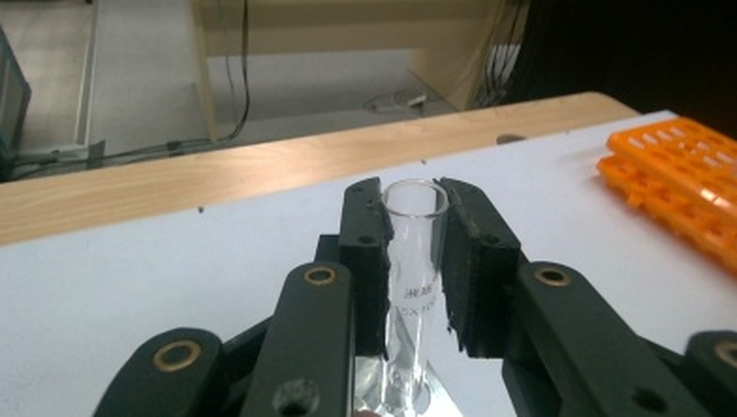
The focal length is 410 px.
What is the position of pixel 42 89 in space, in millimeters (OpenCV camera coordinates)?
(-1403, -513, 1740)

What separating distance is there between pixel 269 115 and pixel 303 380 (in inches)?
70.33

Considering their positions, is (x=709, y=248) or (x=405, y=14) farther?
(x=405, y=14)

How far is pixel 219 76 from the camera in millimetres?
1798

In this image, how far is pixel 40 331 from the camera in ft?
0.712

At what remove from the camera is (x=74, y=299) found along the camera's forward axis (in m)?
0.234

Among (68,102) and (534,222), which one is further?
(68,102)

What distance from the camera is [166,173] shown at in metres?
0.362

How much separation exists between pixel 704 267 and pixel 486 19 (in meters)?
1.620

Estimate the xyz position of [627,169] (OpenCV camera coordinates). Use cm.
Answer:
(24.1, -3.6, 37.8)

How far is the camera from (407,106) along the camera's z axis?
6.345 feet

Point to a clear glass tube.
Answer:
(414,265)

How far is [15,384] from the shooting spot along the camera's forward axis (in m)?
0.196

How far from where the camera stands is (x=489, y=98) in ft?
6.227

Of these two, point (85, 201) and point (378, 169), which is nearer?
point (85, 201)

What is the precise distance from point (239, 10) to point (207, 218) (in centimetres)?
123.6

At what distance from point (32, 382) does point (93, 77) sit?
2.124m

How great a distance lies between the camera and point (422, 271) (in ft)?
0.323
